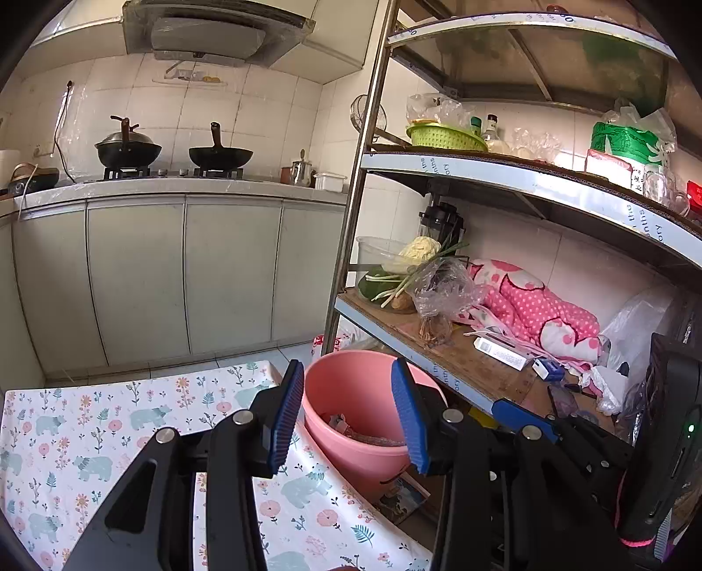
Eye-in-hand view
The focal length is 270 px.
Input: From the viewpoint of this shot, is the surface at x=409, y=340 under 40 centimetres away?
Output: no
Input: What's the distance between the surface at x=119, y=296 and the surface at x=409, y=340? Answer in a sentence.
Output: The direct distance between the surface at x=119, y=296 and the surface at x=409, y=340 works out to 99.4 centimetres.
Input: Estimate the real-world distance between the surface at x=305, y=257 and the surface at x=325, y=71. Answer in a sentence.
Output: The surface at x=305, y=257 and the surface at x=325, y=71 are 115.4 centimetres apart.
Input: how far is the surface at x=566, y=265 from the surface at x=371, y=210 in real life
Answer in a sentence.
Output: In the real scene, the surface at x=371, y=210 and the surface at x=566, y=265 are separated by 85.3 centimetres, point to point.
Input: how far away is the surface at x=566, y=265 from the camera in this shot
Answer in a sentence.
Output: Looking through the camera, the surface at x=566, y=265 is about 58.1 centimetres away.
